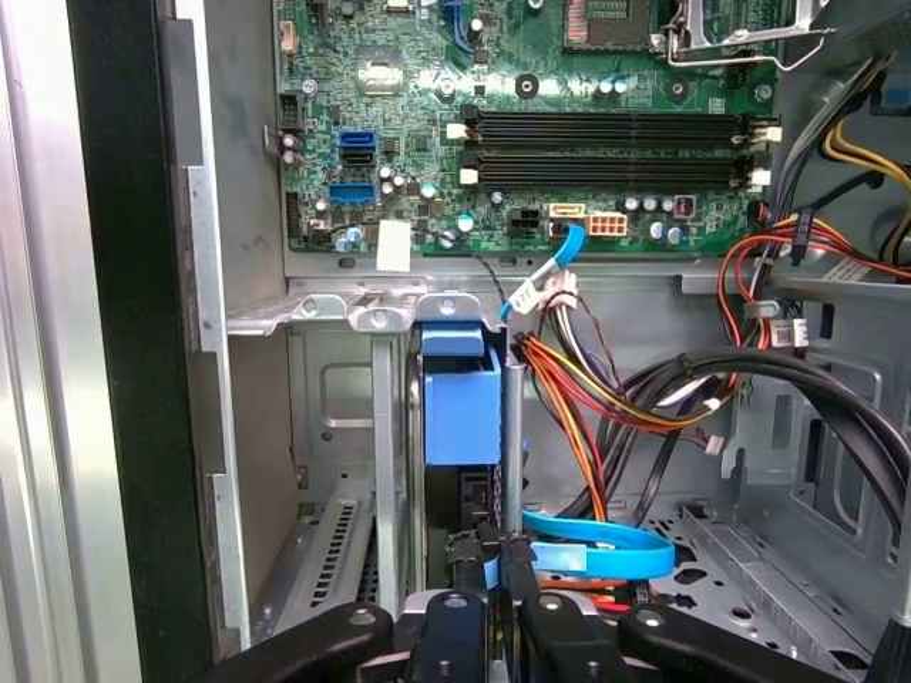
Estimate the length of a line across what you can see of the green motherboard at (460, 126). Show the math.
Real span ≈ 23.4 cm
Edges: (278, 126), (750, 126)
Span in the image = 750 - 278 = 472 px
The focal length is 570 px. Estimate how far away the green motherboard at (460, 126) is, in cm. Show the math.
Depth = focal length × real span / span in the image = 570 × 23.4 / 472 = 28.3 cm
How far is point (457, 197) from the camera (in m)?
0.287
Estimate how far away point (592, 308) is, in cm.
31.1
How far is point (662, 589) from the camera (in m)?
0.262
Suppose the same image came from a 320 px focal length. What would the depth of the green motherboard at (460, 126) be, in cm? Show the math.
Depth = focal length × real span / span in the image = 320 × 23.4 / 472 = 15.9 cm
